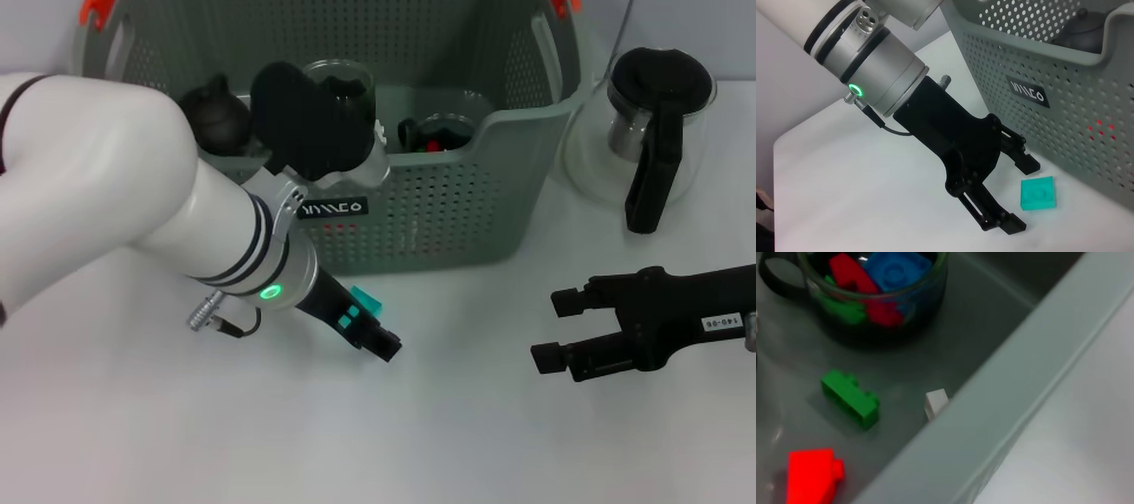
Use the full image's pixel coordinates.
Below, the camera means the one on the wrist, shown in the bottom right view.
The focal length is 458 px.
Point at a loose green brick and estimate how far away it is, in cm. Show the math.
Pixel: (851, 399)
Edge pixels: (827, 373), (877, 419)
Size in the image = √((877 - 827)² + (419 - 373)²) = 68 px
Physical size ≈ 3.2 cm
Depth = focal length × physical size / size in the image = 458 × 3.2 / 68 = 21.6 cm
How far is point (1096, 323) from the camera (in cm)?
7.5
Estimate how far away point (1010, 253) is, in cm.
25.1
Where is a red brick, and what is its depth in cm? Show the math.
Pixel: (809, 485)
Edge pixels: (786, 488), (836, 491)
Size in the image = √((836 - 786)² + (491 - 488)²) = 50 px
Physical size ≈ 2.1 cm
Depth = focal length × physical size / size in the image = 458 × 2.1 / 50 = 19.2 cm
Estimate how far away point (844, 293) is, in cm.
19.9
